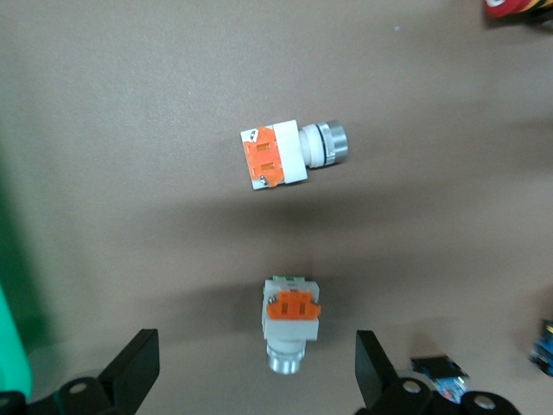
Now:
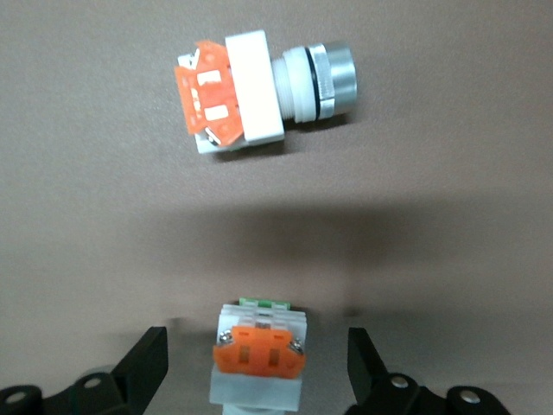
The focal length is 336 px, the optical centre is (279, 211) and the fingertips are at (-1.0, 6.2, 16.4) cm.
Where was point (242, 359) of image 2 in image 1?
[283, 311]
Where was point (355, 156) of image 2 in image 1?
[344, 182]
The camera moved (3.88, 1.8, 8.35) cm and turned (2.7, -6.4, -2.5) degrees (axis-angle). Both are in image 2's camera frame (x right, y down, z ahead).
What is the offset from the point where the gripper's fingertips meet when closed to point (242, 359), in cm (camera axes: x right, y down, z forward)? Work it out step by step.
Match in image 1: (283, 311)
Lens distortion: small
Without the rotation = (283, 311) rotated by (-2.7, 6.4, 2.5) degrees = (316, 330)
Parallax in x = 316 − 242 = 74 px
Pixels from centre = 316 − 279 = 37 px
Depth = (focal length × move right − pixels from centre × move ahead) / parallax = (336 × 3.88 − 37 × 8.35) / 74 = (1303.68 − 308.95) / 74 = 994.73 / 74 = 13.4 cm
Right of the camera = (x − centre x) × depth / focal length = (242 − 279) × 13.4 / 336 = -1.5 cm
Down from the camera = (y − centre y) × depth / focal length = (359 − 211) × 13.4 / 336 = 5.9 cm
From the fingertips = (right, down, depth) − fingertips = (-1.5, 5.9, 13.4) − (-1.0, 6.2, 16.4) = (-0.5, -0.3, -3.0) cm
Between the fingers? maybe
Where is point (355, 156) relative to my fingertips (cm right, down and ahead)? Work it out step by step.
Match in image 1: (344, 182)
Lens distortion: small
Without the rotation = (344, 182) rotated by (-2.7, 6.4, 2.5) degrees = (385, 201)
Parallax in y = 201 − 156 = 45 px
Pixels from centre = 201 − 211 = -10 px
Depth = (focal length × move down − pixels from centre × move ahead) / parallax = (336 × 1.8 − (-10) × 8.35) / 45 = (604.8 − (-83.5)) / 45 = 688.3 / 45 = 15.3 cm
Right of the camera = (x − centre x) × depth / focal length = (355 − 279) × 15.3 / 336 = 3.5 cm
Down from the camera = (y − centre y) × depth / focal length = (156 − 211) × 15.3 / 336 = -2.5 cm
From the fingertips = (right, down, depth) − fingertips = (3.5, -2.5, 15.3) − (-1.0, 6.2, 16.4) = (4.5, -8.7, -1.1) cm
Between the fingers? no
